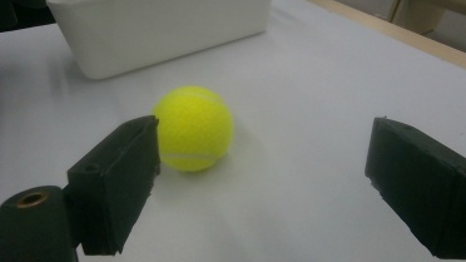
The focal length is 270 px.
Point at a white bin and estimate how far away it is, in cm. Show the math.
Pixel: (160, 18)
Opposite edges: (57, 21), (269, 17)
Span in pixels = √((269 − 57)² + (21 − 17)²) = 212 px
Real span ≈ 26.5 cm
Distance from the camera = focal length × real span / span in pixels = 270 × 26.5 / 212 = 33.8 cm
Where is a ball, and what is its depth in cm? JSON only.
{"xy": [193, 127], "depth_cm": 18.7}
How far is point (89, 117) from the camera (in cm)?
27.6
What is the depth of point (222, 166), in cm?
23.2
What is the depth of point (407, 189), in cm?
7.7
